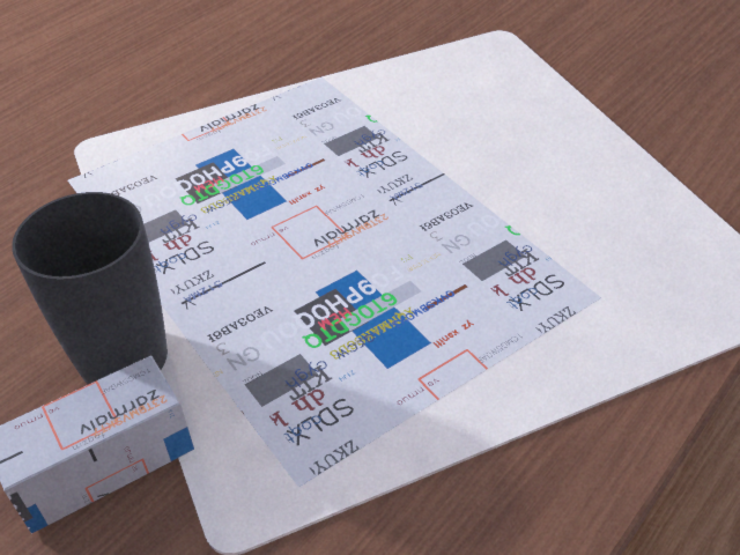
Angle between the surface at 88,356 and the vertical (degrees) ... 5
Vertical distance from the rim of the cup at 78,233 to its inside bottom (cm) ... 9.1
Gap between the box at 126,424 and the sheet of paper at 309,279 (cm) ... 2.9
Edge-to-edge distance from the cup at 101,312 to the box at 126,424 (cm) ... 1.3
